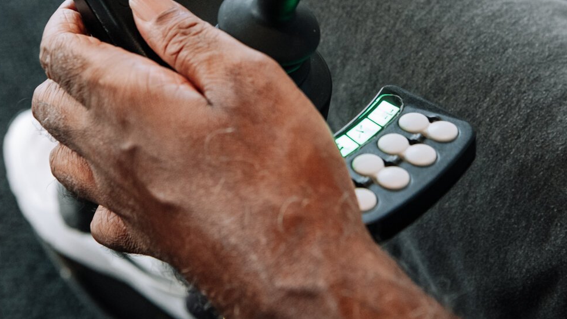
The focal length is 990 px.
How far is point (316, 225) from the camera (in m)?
0.301
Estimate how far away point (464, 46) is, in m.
0.406
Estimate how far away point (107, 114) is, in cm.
31.9
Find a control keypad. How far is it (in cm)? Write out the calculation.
Pixel: (403, 159)
Edge pixels: (366, 225), (437, 107)
Size in pixels = √((437 - 366)² + (225 - 107)²) = 138 px
True size ≈ 4.7 cm
Depth = focal length · true size / size in pixels = 990 · 4.7 / 138 = 33.7 cm
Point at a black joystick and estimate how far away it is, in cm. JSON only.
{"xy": [280, 24], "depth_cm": 33.3}
